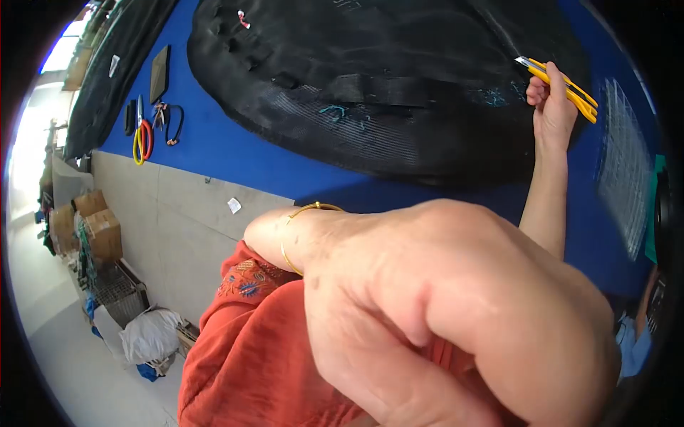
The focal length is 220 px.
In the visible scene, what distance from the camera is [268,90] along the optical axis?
0.863ft

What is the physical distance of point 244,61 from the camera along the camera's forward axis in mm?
249

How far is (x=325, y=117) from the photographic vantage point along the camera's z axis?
0.27 m

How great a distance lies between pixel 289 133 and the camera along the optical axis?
0.924 feet

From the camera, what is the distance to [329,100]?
0.841ft

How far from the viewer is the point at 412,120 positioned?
255mm

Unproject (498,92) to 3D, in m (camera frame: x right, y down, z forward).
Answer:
(0.232, -0.190, 0.209)

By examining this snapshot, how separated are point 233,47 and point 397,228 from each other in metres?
0.40

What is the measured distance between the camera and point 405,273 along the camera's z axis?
0.07 metres

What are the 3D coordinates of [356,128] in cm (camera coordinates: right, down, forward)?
(2.3, -12.4, 26.9)

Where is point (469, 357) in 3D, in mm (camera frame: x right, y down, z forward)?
(60, 62, 73)

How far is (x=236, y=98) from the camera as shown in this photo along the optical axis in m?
0.27

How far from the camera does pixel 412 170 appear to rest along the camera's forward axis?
0.28 m
